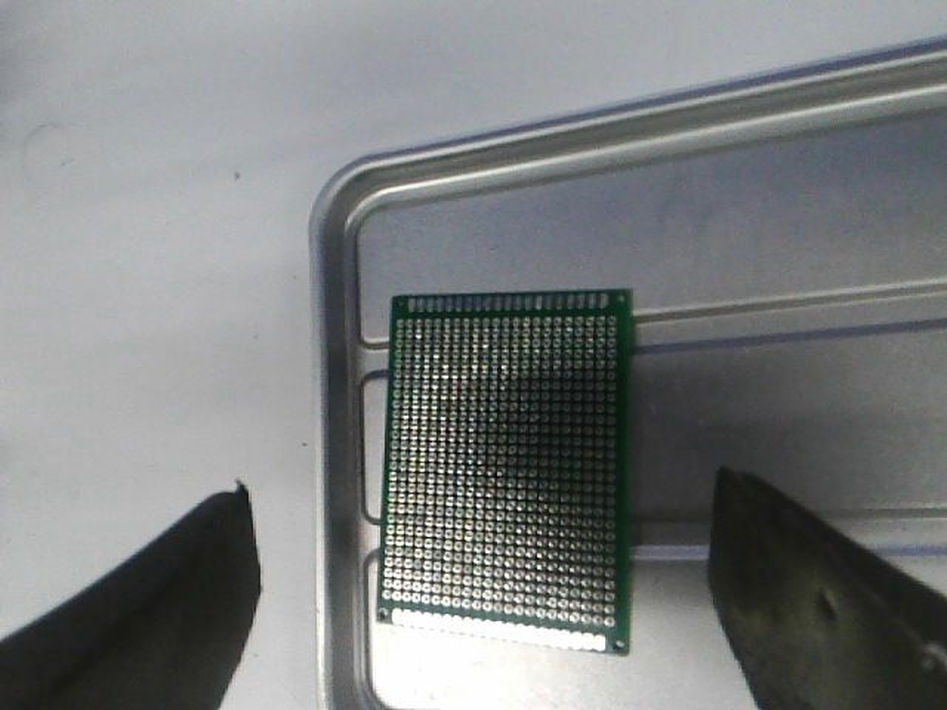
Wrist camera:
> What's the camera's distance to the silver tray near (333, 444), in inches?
7.3in
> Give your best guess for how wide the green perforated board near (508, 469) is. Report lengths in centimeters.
6.0cm
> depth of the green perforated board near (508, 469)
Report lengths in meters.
0.173m
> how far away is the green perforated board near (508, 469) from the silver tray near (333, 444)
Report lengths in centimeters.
4.6cm
